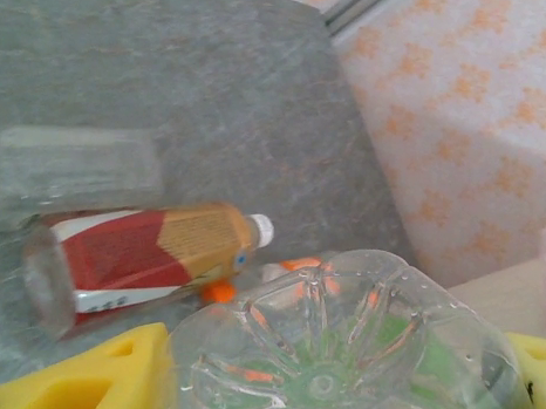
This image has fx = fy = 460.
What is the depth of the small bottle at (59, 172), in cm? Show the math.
Real size ≈ 5.5 cm
Edge pixels: (51, 126), (66, 211)
Size in pixels = sqrt((66 - 51)^2 + (211 - 126)^2) = 86 px
Depth = focal length * real size / size in pixels = 460 * 5.5 / 86 = 29.4 cm
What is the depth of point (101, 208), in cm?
30.3
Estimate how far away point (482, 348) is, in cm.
7.6
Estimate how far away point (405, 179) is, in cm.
71.0
